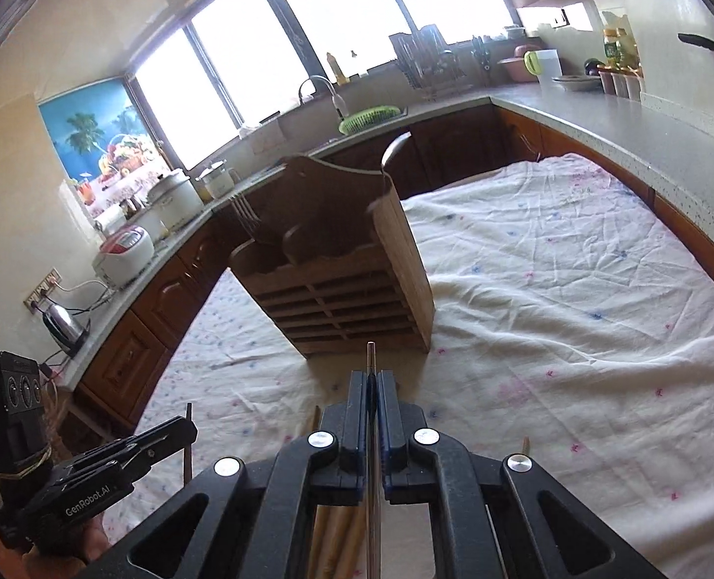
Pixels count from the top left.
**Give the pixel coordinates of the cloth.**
(583,278)

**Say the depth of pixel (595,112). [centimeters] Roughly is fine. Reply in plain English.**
40 centimeters from the camera.

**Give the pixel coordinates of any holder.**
(342,278)

